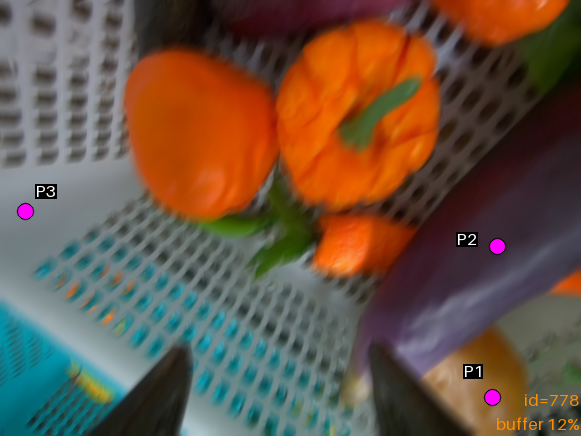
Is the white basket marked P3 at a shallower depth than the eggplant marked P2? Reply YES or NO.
NO.
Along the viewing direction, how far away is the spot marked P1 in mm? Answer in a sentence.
From the lens, the spot marked P1 is about 128 mm away.
